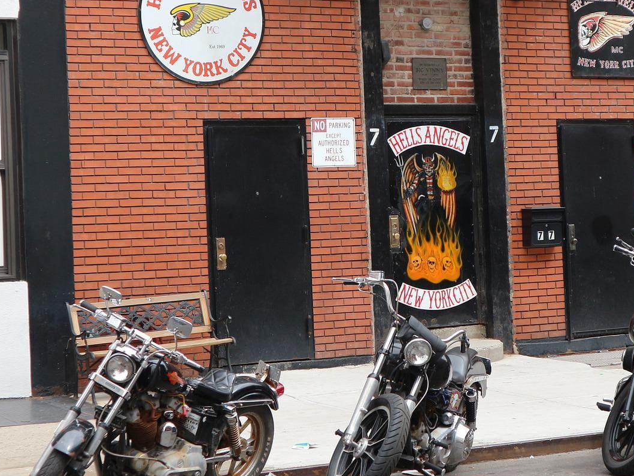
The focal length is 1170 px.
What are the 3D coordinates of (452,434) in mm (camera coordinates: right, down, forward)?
(816, 1176, 7025)

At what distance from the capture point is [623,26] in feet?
41.8

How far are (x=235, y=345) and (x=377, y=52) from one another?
3.24 meters

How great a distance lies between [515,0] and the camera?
12318 mm

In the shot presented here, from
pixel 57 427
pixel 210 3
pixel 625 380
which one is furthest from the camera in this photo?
pixel 210 3

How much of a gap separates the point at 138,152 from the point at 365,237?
2.40m

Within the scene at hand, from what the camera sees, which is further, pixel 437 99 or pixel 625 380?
pixel 437 99

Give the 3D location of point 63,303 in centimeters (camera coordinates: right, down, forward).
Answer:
(-222, 57, 1052)

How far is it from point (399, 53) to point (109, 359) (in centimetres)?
658

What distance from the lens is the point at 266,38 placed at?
11.3 meters

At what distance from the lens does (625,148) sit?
12.8m

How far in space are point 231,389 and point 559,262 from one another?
6391mm

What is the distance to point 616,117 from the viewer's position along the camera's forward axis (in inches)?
501

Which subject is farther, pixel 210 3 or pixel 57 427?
pixel 210 3

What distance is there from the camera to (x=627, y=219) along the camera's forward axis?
12.8m

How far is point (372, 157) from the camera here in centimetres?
1169

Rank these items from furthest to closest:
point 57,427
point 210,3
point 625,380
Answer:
point 210,3 → point 57,427 → point 625,380

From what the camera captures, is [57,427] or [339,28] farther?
[339,28]

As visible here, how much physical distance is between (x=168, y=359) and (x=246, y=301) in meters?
4.70

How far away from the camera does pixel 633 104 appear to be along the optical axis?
12.8 metres

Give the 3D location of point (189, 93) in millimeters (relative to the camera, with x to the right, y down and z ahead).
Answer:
(-1184, -1347, 10977)

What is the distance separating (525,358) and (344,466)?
227 inches

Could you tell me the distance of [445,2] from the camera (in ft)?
40.2
